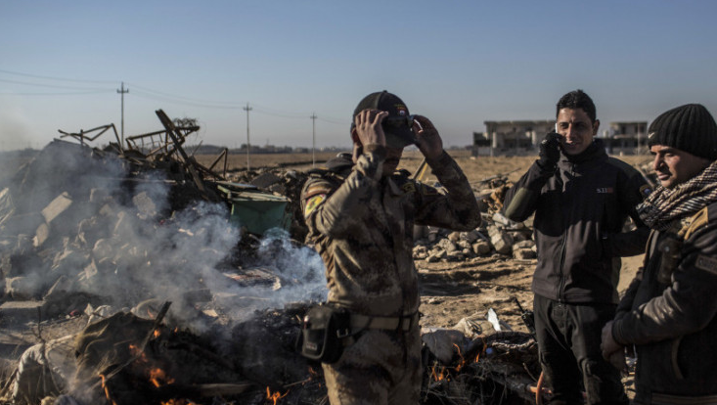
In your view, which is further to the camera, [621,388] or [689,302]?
[621,388]

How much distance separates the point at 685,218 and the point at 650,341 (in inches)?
19.9

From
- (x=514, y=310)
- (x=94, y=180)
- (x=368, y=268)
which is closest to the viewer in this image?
(x=368, y=268)

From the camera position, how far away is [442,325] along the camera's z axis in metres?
6.41

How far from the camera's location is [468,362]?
12.6 ft

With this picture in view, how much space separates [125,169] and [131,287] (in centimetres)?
299

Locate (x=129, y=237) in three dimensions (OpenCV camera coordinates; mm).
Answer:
(-3633, 547, 8547)

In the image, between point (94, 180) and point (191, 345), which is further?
point (94, 180)

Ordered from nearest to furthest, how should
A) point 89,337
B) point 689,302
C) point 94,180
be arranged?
point 689,302 → point 89,337 → point 94,180

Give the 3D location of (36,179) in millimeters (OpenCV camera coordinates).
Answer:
(-5933, -435, 9985)

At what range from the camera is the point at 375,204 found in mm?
2351

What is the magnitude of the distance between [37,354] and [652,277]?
3.86m

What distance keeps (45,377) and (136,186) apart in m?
6.34

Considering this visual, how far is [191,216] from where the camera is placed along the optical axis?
9.20 m

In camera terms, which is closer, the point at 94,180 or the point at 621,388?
the point at 621,388

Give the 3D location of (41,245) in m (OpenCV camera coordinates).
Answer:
(-5.29, 0.70, 9.08)

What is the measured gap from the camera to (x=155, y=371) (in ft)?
11.4

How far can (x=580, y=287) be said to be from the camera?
107 inches

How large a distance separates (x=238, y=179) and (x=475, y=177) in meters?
13.1

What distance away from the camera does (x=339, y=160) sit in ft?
8.28

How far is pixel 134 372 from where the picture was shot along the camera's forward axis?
3.47m

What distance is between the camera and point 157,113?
10.1m

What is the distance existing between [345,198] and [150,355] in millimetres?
2178
